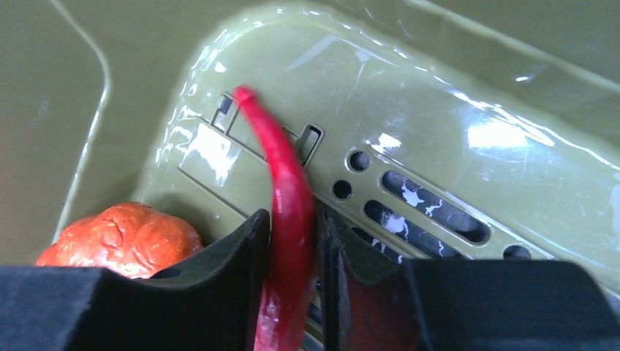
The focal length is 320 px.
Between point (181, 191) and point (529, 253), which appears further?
point (181, 191)

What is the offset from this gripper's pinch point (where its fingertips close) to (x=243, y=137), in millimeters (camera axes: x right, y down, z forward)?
(-26, -38, 14)

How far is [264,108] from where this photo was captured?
0.516 ft

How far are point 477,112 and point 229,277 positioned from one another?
0.114 meters

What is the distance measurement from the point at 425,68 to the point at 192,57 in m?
0.112

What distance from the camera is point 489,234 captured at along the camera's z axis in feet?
0.434

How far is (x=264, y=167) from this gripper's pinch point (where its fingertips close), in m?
0.030

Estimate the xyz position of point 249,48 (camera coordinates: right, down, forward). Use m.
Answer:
(-0.030, -0.065, 0.157)

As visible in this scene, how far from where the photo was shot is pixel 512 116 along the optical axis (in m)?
0.124

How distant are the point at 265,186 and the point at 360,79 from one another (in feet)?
0.228

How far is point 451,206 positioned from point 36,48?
167mm

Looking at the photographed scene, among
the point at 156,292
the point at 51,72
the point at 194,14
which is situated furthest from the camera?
the point at 194,14

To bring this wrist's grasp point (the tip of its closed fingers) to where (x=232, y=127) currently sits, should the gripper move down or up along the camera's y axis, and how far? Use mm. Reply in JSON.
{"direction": "up", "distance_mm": 44}

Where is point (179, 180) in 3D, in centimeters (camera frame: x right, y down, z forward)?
(-7.4, 0.1, 17.8)

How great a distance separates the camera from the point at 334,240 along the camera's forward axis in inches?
3.95

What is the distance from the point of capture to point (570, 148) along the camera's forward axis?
0.118 meters

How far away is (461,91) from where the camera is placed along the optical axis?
0.423 feet

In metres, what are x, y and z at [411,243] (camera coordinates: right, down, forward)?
(0.046, 0.029, 0.144)

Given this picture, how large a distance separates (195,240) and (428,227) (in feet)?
0.355

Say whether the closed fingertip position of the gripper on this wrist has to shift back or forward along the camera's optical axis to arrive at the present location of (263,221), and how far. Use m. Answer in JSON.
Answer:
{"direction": "back", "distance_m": 0.019}

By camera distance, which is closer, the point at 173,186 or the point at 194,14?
the point at 194,14

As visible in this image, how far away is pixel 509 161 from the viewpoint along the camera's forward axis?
127 millimetres

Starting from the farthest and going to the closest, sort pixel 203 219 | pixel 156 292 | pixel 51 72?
pixel 203 219 → pixel 51 72 → pixel 156 292

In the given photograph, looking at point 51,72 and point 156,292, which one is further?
point 51,72

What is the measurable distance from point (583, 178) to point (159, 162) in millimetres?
199

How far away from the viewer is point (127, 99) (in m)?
0.147

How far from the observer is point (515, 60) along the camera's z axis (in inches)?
3.79
